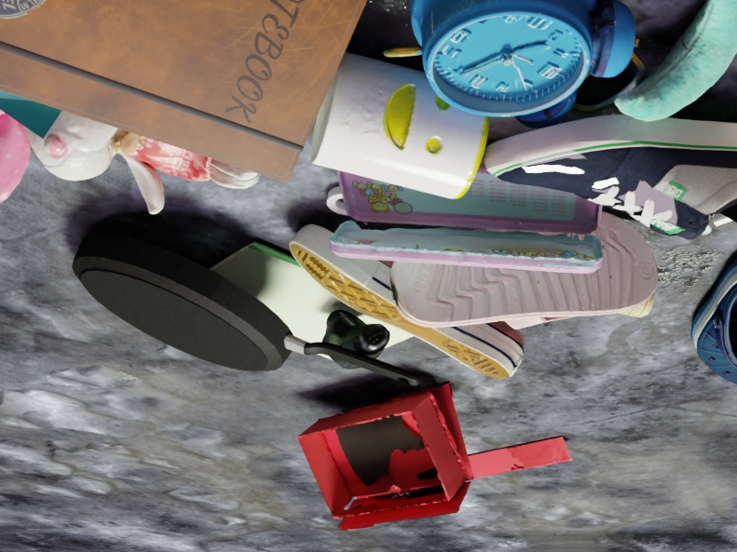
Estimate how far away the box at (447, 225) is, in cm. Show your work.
Edge pixels: (328, 208), (596, 227)
Actual size across the view ≈ 21.4 cm
Size in the image = sqrt((596 - 328)^2 + (227 - 208)^2) = 269 px
Focal length ≈ 850 px
Distance from the camera = focal length * actual size / size in the image = 850 * 21.4 / 269 = 67.6 cm
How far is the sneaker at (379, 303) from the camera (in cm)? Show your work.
Edge pixels: (290, 242), (519, 364)
Actual size across the view ≈ 24.2 cm
Size in the image = sqrt((519 - 290)^2 + (364 - 242)^2) = 259 px
Distance from the camera = focal length * actual size / size in the image = 850 * 24.2 / 259 = 79.4 cm
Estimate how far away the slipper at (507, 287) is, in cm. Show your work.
Edge pixels: (394, 289), (655, 261)
Actual size across the view ≈ 23.2 cm
Size in the image = sqrt((655 - 394)^2 + (289 - 261)^2) = 262 px
Distance from the camera = focal length * actual size / size in the image = 850 * 23.2 / 262 = 75.3 cm
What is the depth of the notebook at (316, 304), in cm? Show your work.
Edge pixels: (239, 250), (391, 346)
Actual size across the view ≈ 19.8 cm
Size in the image = sqrt((391 - 239)^2 + (346 - 250)^2) = 180 px
Distance from the camera = focal length * actual size / size in the image = 850 * 19.8 / 180 = 93.5 cm
